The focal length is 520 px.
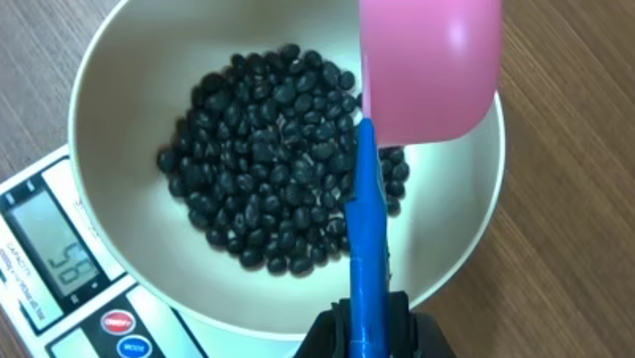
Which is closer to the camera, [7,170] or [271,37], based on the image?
[271,37]

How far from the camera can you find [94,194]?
191 mm

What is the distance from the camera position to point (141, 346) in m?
0.253

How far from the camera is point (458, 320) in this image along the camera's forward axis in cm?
28.8

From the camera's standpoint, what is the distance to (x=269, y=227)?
24.8 centimetres

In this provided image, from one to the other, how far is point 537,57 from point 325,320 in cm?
31.3

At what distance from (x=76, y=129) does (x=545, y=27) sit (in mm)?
305

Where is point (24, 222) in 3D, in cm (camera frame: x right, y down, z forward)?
(-13.9, 2.0, 26.4)

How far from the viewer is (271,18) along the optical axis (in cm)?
25.6

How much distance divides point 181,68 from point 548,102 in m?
0.234

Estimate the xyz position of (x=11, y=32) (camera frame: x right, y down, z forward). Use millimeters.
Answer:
(-172, -84, 309)

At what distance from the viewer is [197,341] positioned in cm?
25.3

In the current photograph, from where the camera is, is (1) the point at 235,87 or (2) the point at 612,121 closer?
(1) the point at 235,87

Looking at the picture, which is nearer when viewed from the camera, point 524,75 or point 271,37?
point 271,37

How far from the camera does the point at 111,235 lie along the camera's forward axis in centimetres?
18.8

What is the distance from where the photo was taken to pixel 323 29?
25.8 centimetres

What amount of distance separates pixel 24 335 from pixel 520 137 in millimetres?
290

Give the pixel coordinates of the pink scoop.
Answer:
(423, 8)
